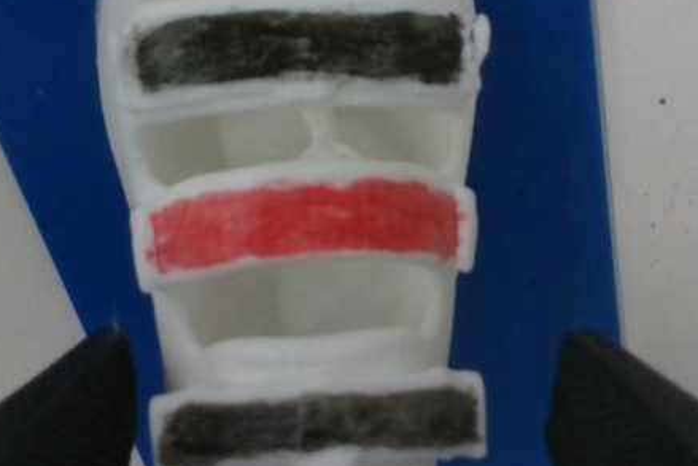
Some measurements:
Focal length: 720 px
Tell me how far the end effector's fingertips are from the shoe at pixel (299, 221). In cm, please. about 4.1 cm
